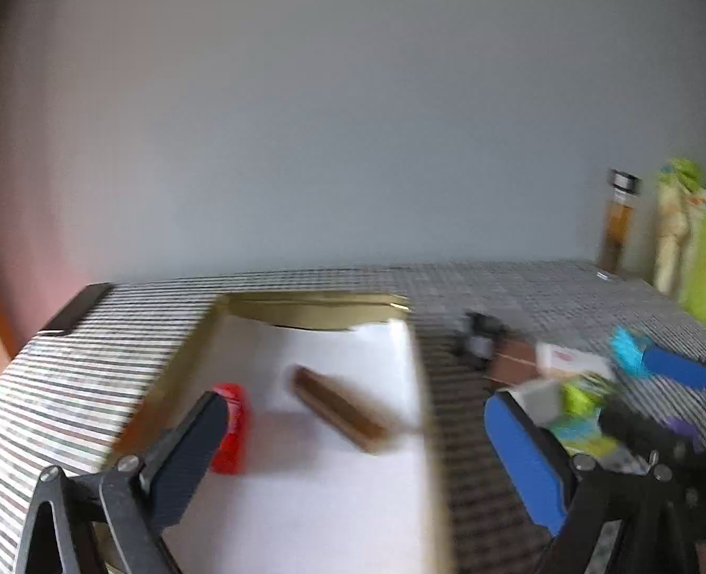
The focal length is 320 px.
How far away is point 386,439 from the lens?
208 mm

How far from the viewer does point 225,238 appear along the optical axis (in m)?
0.48

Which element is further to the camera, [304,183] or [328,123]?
[304,183]

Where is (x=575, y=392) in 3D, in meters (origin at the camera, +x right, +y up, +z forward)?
(0.181, -0.083, 0.205)

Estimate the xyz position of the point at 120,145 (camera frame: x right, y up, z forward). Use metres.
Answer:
(-0.379, 0.237, 0.388)

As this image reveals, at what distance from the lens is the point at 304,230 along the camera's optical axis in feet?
1.60

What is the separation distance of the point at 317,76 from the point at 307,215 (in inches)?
8.44

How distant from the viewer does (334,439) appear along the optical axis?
0.683ft

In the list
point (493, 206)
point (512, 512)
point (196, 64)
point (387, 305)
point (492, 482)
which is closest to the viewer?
point (512, 512)

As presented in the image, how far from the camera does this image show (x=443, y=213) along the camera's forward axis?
0.49 meters

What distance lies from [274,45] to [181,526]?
542 millimetres

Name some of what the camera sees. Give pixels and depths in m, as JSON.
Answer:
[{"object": "checked cloth", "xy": [523, 292], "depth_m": 0.426}, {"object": "single gold tray", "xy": [312, 306], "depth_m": 0.320}]

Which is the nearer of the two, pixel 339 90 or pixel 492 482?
pixel 492 482

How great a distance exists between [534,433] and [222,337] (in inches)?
11.30

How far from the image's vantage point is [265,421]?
22.0 cm

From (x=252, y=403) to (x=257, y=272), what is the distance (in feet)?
0.92

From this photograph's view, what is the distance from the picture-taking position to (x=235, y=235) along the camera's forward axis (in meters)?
0.48

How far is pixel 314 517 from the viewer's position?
0.498 feet
